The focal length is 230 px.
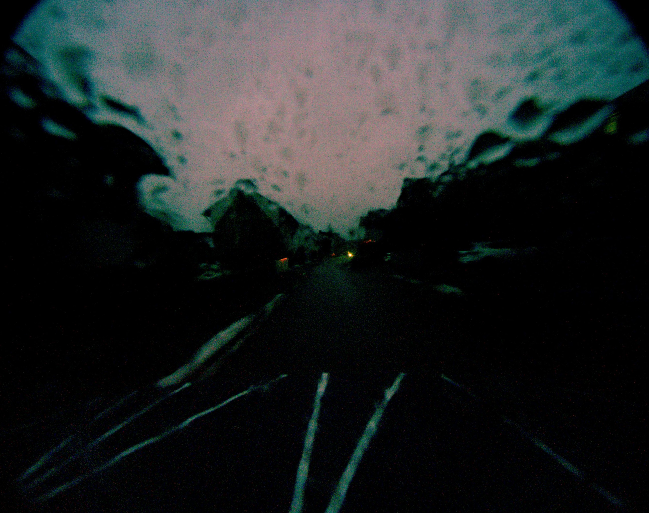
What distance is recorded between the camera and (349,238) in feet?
150

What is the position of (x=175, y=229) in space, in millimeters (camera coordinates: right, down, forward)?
(-6665, -1312, 10104)

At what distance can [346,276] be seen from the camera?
57.5ft

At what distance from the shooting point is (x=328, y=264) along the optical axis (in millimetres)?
37964

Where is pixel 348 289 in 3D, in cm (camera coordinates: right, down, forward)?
(112, 150, 1108)

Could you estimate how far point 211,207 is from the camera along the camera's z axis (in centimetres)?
2822

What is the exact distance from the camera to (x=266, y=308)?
7.06 metres

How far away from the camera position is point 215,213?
93.2 ft

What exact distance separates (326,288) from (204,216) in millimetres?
23813

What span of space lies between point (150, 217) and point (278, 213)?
19.9 m

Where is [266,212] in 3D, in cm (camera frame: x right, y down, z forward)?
(-743, -585, 2852)

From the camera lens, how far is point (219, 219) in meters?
28.5

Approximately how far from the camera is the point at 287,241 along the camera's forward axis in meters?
33.3

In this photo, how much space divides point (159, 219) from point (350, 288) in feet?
29.1

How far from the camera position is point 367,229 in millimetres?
61380
